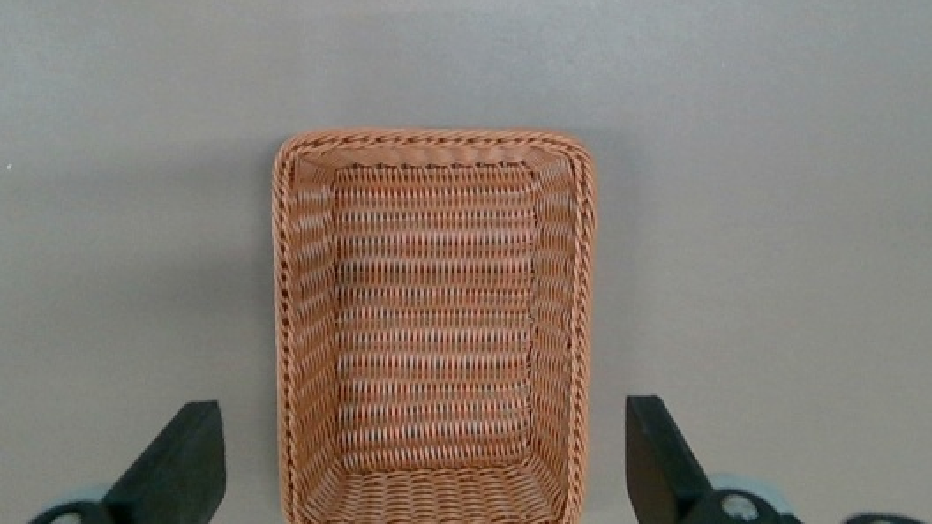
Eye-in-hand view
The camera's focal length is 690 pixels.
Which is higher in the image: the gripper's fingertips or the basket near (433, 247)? the basket near (433, 247)
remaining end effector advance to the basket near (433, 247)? about 15.8 in
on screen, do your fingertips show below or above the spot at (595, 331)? below
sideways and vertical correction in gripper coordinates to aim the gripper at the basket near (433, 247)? 0.6 in to the left, then 2.3 in down
